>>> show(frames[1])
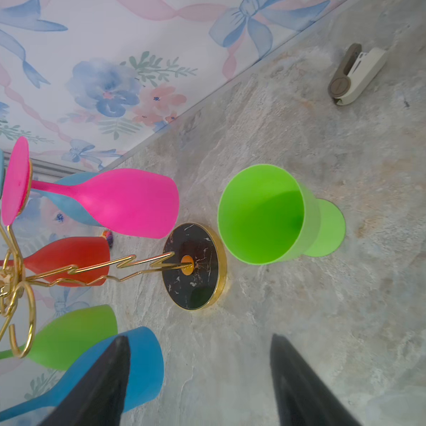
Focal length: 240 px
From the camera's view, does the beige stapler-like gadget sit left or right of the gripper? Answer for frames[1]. Right
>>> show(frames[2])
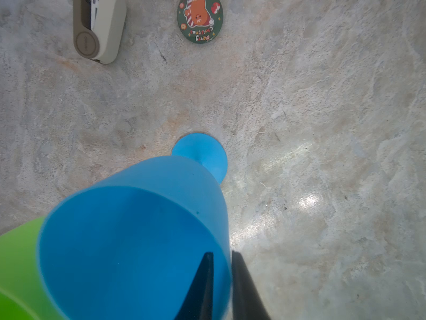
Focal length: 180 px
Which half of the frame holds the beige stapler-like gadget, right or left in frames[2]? Left
